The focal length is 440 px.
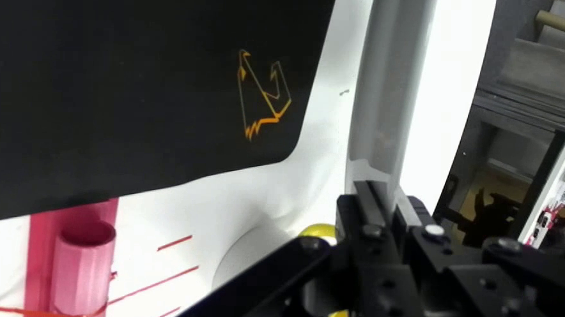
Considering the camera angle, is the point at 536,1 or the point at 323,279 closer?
the point at 323,279

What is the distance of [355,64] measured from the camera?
1.154 ft

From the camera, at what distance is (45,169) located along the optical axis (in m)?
0.203

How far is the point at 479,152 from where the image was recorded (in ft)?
10.605

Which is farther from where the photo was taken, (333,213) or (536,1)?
(536,1)

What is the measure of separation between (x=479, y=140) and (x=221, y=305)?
335.0cm

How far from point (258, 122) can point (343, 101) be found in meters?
0.100

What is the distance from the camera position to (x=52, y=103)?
0.632 feet

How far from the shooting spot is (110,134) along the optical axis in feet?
0.719

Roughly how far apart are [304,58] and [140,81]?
123 mm

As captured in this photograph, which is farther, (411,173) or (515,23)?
(515,23)

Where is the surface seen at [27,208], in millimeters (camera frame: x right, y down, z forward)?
(-117, 23, 205)

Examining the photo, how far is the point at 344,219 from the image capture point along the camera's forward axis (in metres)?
0.144

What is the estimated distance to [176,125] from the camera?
9.68 inches

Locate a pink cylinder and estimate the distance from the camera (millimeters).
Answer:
(80, 286), 220 millimeters

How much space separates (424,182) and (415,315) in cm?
53.1

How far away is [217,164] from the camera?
28.4 centimetres

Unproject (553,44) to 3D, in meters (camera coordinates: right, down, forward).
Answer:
(1.951, -0.825, 3.113)
